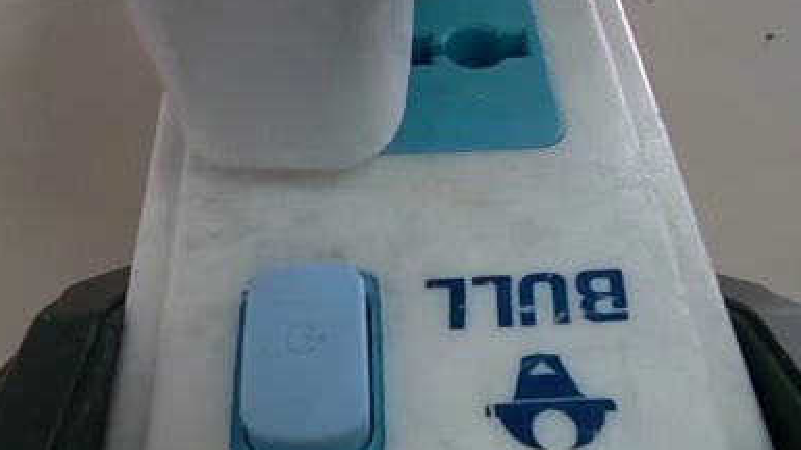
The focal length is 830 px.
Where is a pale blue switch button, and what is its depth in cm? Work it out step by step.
Position in the image: (306, 390)
Edges: (240, 363), (369, 363)
Apparent span = 369 - 240 = 129 px
True span ≈ 1.2 cm
Depth = focal length * true span / apparent span = 830 * 1.2 / 129 = 7.7 cm
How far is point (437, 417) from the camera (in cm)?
7.4
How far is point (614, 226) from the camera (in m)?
0.08
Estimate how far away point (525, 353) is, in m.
0.07
